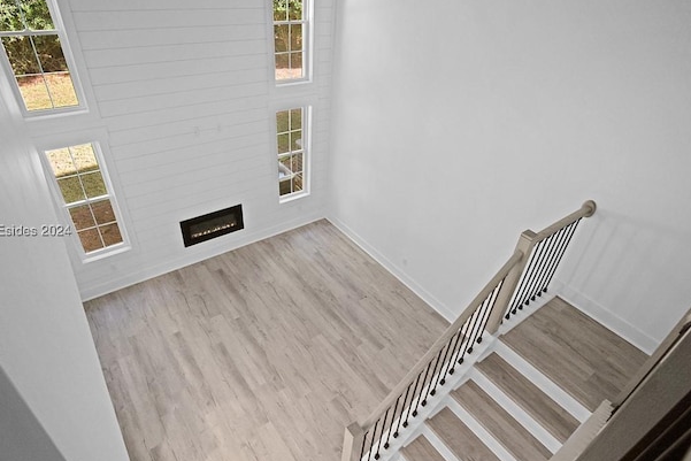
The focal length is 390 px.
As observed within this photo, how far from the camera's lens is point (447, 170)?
4406 mm

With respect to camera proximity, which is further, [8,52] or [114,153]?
[114,153]

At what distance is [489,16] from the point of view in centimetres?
355

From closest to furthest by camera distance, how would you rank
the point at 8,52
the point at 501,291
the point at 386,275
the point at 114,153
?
the point at 501,291
the point at 8,52
the point at 114,153
the point at 386,275

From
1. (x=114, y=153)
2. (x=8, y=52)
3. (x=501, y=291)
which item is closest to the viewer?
(x=501, y=291)

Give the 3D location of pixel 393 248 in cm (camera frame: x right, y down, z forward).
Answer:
(69, 26, 555)

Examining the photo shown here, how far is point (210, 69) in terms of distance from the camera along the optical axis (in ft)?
15.1

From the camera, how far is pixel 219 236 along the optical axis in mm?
5770

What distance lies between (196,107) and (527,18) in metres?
3.65

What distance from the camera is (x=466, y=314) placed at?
259 centimetres

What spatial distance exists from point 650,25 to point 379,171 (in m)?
3.21

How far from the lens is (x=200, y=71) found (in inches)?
180

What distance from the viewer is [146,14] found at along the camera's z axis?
13.1ft

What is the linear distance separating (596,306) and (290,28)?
4.77m

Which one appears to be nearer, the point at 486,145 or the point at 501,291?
the point at 501,291

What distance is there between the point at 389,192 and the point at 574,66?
2.66m

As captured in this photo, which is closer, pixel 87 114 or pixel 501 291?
pixel 501 291

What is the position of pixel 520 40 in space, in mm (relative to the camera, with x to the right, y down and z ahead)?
(1530, -1659, 3386)

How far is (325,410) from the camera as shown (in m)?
3.97

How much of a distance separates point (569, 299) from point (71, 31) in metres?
5.37

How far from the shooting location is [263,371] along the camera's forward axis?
4298 mm

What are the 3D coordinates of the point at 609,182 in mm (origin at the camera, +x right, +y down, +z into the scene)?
(2142, -391, 3120)

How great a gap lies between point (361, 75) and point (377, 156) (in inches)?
43.0
